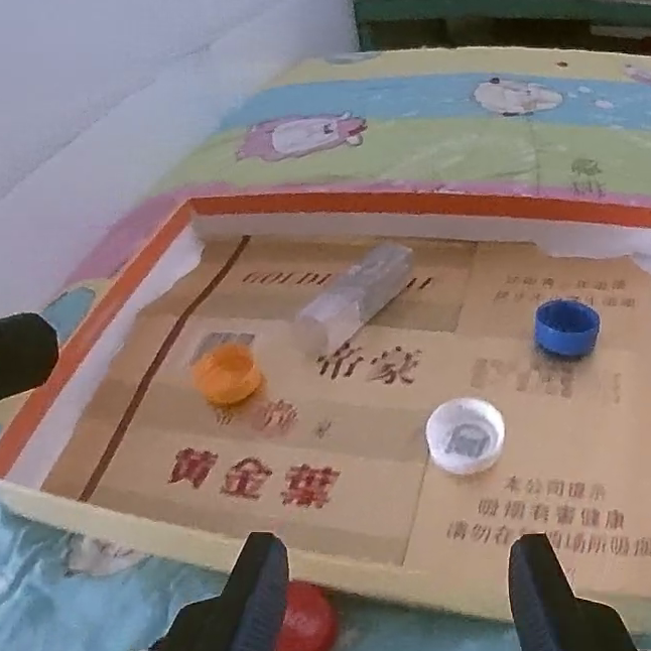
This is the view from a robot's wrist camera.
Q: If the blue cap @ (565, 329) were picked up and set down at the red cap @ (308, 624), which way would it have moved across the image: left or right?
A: left
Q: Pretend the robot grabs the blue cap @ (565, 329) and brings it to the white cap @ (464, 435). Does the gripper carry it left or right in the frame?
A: left
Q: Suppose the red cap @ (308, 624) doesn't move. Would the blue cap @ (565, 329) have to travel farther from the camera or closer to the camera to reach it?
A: closer
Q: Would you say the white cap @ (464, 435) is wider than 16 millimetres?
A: yep
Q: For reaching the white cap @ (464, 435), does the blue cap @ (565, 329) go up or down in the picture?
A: down
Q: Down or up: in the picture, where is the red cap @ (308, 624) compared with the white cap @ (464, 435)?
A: down
